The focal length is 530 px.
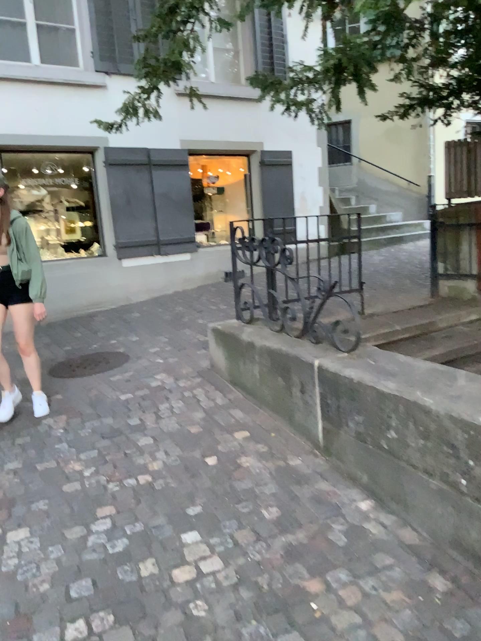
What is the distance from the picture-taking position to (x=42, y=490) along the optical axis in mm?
2793

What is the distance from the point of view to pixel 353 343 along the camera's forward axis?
3.25 m

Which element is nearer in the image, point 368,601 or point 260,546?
point 368,601

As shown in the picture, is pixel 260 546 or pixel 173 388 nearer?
pixel 260 546

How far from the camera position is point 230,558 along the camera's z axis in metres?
2.20

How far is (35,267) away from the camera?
3.55 meters

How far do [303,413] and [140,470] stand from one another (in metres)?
0.98

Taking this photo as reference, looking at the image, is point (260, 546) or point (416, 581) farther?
point (260, 546)

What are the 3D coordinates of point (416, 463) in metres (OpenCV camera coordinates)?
(0.76, 0.64, 2.29)

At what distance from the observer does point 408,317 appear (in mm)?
4992

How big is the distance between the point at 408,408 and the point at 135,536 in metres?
1.32

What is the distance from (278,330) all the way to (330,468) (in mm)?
1185

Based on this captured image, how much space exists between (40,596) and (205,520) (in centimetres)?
75

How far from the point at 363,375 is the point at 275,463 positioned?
0.74 meters

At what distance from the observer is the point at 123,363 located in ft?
15.4

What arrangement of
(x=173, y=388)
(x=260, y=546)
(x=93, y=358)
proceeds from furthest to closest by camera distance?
(x=93, y=358), (x=173, y=388), (x=260, y=546)

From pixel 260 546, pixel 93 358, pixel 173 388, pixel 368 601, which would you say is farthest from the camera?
pixel 93 358

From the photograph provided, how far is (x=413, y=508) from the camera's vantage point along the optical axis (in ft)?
7.63

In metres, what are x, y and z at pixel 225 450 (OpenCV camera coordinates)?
(-0.08, 0.80, 3.10)

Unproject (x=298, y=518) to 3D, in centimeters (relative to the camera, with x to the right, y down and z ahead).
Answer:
(27, 94, 245)

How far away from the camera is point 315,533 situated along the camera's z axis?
234 cm

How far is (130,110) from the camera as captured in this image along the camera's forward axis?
2799 mm

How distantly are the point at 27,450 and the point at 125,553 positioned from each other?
1.28 meters
